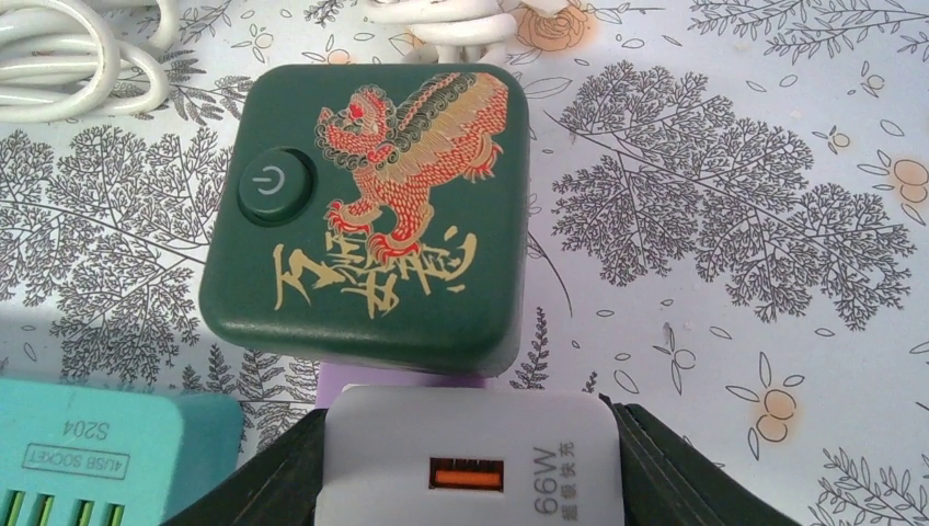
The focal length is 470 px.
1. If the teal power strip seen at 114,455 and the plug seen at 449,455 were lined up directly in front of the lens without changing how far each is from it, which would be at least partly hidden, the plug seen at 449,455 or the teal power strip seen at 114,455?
the teal power strip
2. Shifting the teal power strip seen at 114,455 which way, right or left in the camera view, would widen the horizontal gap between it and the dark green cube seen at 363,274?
left
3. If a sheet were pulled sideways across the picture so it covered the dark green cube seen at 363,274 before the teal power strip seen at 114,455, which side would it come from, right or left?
right
